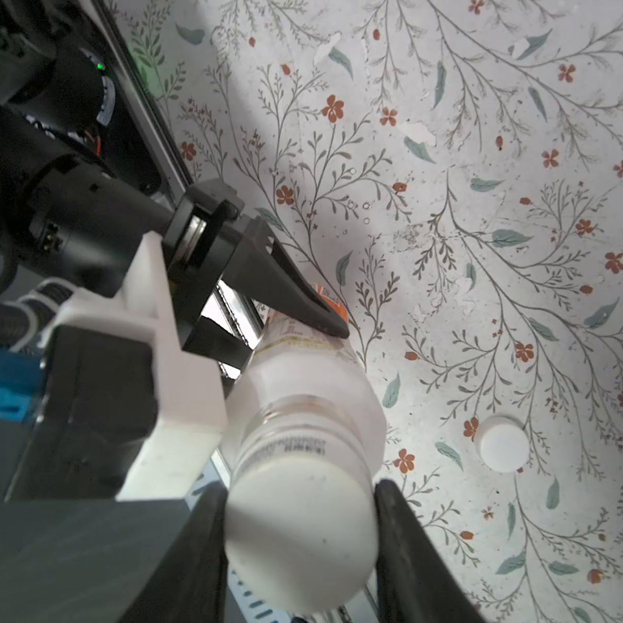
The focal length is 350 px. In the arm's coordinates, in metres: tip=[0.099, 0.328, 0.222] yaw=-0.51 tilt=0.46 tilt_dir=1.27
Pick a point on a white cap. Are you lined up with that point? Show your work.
White cap: pixel (293, 517)
Where the gripper would land: (303, 504)
Gap right in the picture ≈ -0.002 m
Gap up in the picture ≈ 0.001 m
Picture right, in the arm's axes = (cos(yaw), sin(yaw)) = (cos(-0.51), sin(-0.51)) = (0.873, -0.488)
Picture up, in the arm's axes = (-sin(yaw), cos(yaw)) = (0.488, 0.873)
Move = gap right * picture right + gap up * picture up = -0.002 * (0.873, -0.488) + 0.001 * (0.488, 0.873) = (-0.001, 0.002) m
New position = tip + move = (0.099, 0.328) + (-0.001, 0.002) = (0.098, 0.330) m
Length of the move = sqrt((-0.001)^2 + 0.002^2) = 0.002 m
Lined up (within 0.02 m)? 0.002 < 0.02, so yes
